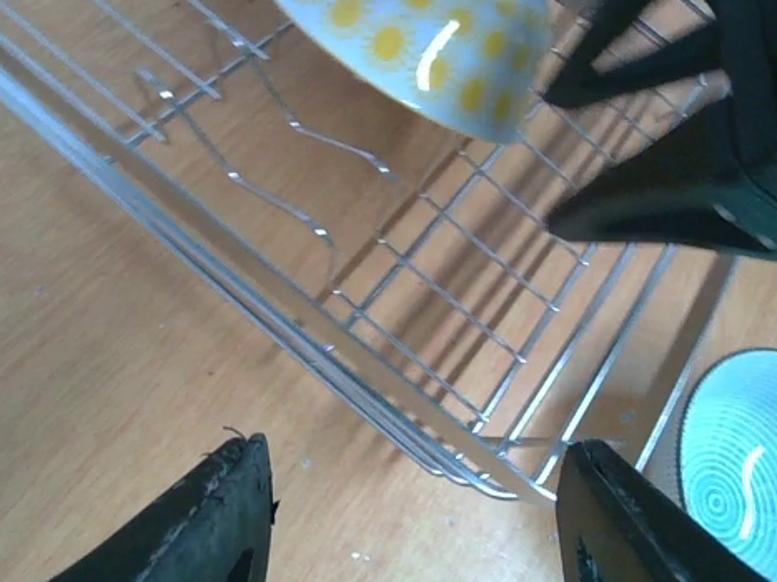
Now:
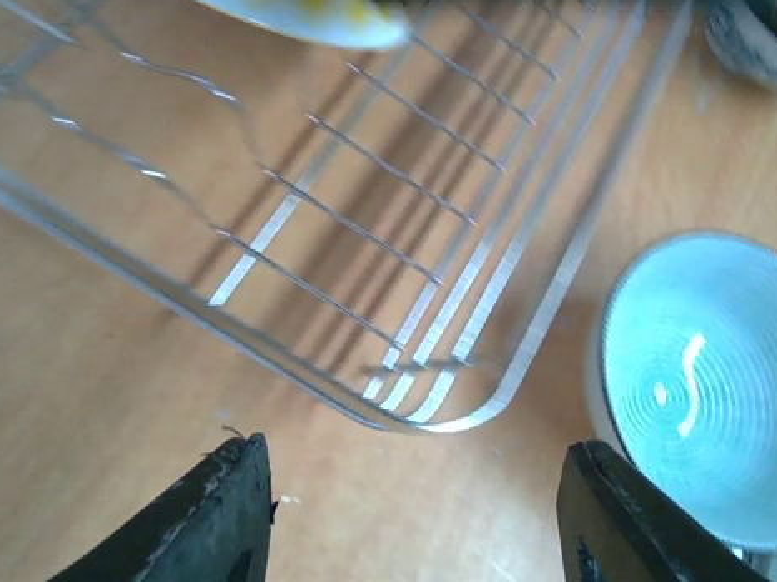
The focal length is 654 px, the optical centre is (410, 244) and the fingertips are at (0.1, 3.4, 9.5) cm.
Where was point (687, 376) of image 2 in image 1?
[744, 487]
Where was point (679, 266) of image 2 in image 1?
[745, 380]
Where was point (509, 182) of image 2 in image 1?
[594, 277]
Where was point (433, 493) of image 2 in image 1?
[494, 567]
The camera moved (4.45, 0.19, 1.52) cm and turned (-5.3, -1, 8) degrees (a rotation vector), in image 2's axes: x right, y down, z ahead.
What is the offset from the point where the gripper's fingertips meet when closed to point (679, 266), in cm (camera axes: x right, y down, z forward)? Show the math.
In image 1: (745, 380)
Lens distortion: small
Corrected for the turn = (745, 380) rotated by (5.3, 1, -8) degrees = (767, 271)
Disparity in x = 767 - 679 = 88 px
Pixels from centre = 767 - 410 = 357 px
Depth = (focal length × move right - pixels from centre × move ahead) / disparity = (654 × 4.45 - 357 × 1.52) / 88 = (2910.3 - 542.64) / 88 = 2367.66 / 88 = 26.9 cm
Right of the camera = (x - centre x) × depth / focal length = (679 - 410) × 26.9 / 654 = 11.1 cm
Down from the camera = (y - centre y) × depth / focal length = (266 - 244) × 26.9 / 654 = 0.9 cm
Offset = (right, down, depth) - fingertips = (11.1, 0.9, 26.9) - (0.1, 3.4, 9.5) = (11.0, -2.5, 17.4) cm
Is that point where the fingertips would close? no
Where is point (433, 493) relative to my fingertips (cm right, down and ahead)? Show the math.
In image 1: (494, 567)
Lens distortion: small
Corrected for the turn = (494, 567) rotated by (5.3, 1, -8) degrees = (541, 481)
Disparity in x = 541 - 433 = 108 px
Pixels from centre = 541 - 410 = 131 px
Depth = (focal length × move right - pixels from centre × move ahead) / disparity = (654 × 4.45 - 131 × 1.52) / 108 = (2910.3 - 199.12) / 108 = 2711.18 / 108 = 25.1 cm
Right of the camera = (x - centre x) × depth / focal length = (433 - 410) × 25.1 / 654 = 0.9 cm
Down from the camera = (y - centre y) × depth / focal length = (493 - 244) × 25.1 / 654 = 9.6 cm
Offset = (right, down, depth) - fingertips = (0.9, 9.6, 25.1) - (0.1, 3.4, 9.5) = (0.8, 6.2, 15.6) cm
Is that point where the fingertips would close? no
